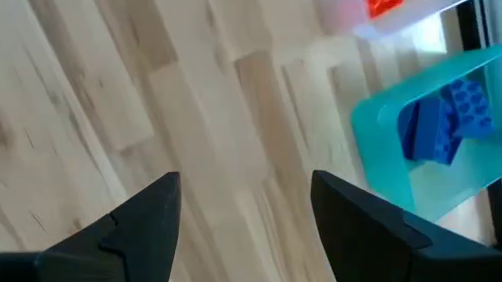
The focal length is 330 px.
Q: Would swinging the camera left bring the blue block @ column 466, row 92 closer to the middle of the image?
A: no
Q: If the robot shifts sideways to the camera's left, does it go toward or away from the blue block @ column 466, row 92?
A: away from
